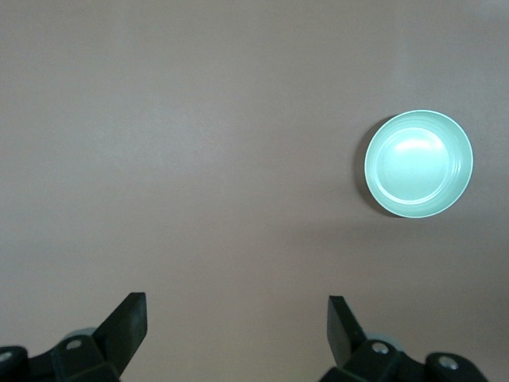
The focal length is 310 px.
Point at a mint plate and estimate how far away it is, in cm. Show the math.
Position in the image: (418, 162)
Opposite edges: (363, 163), (472, 163)
Size in pixels = 472 - 363 = 109 px
Actual size ≈ 20.0 cm
Distance = focal length · actual size / size in pixels = 310 · 20.0 / 109 = 56.9 cm
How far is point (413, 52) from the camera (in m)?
0.565
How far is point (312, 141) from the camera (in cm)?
58.7
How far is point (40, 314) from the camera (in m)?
0.637
